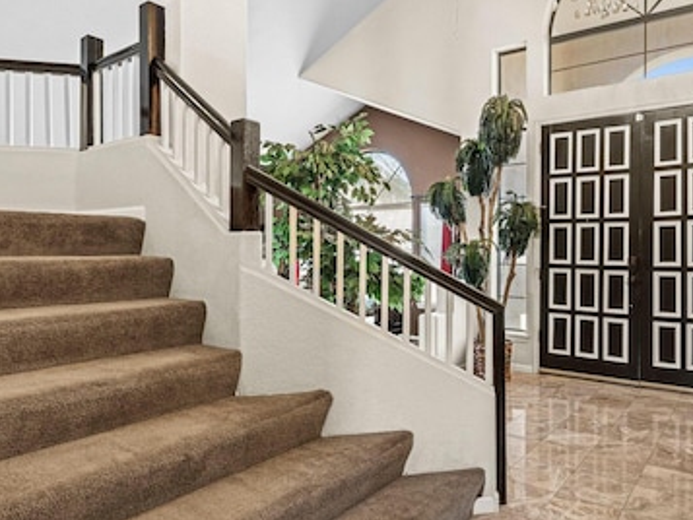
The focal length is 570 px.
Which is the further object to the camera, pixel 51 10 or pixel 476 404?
pixel 51 10

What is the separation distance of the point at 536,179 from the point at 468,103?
1.08m

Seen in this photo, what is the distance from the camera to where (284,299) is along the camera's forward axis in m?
2.57

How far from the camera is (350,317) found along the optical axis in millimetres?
2546

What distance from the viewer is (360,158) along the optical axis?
4.84m

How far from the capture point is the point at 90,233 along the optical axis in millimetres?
2959

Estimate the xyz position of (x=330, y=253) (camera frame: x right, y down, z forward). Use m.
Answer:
(-0.09, -0.05, 4.41)

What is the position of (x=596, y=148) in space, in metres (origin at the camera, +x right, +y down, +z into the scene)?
(2.24, -1.00, 4.81)

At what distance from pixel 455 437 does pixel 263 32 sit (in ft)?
14.9

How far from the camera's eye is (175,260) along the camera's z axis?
2951mm

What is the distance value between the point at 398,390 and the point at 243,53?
7.74 feet

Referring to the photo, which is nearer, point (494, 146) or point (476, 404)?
point (476, 404)

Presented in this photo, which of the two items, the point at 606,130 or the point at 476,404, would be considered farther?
the point at 606,130

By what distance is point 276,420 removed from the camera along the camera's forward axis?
7.33ft

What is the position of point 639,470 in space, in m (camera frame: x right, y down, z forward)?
(1.56, 1.12, 2.84)

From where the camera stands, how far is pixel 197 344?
270 cm

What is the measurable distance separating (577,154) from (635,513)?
3.40 meters

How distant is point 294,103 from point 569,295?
380cm

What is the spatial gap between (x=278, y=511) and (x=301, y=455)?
0.41 m

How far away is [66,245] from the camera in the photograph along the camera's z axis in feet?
9.55

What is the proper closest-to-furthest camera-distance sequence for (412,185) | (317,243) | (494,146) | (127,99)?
1. (317,243)
2. (127,99)
3. (494,146)
4. (412,185)

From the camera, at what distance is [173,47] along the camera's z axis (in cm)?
339

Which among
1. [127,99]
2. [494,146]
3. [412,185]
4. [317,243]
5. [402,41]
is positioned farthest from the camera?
[412,185]
